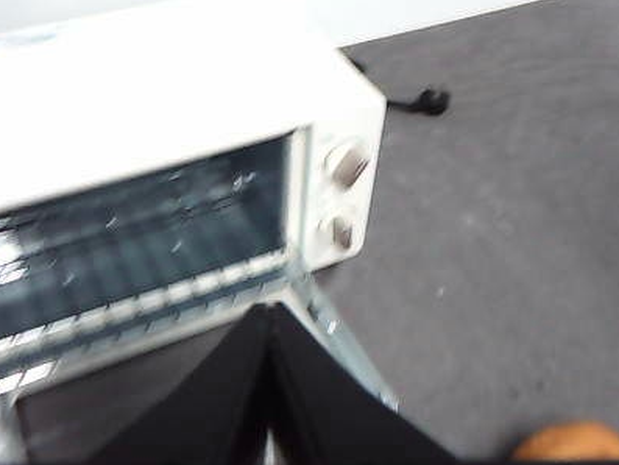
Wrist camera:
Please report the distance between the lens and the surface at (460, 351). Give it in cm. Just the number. 62.2
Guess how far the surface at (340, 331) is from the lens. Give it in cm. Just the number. 57.4
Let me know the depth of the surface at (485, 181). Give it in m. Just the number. 0.774
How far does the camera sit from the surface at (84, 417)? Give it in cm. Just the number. 55.8
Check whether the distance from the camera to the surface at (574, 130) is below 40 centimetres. no
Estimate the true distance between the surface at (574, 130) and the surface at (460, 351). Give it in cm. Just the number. 36.3
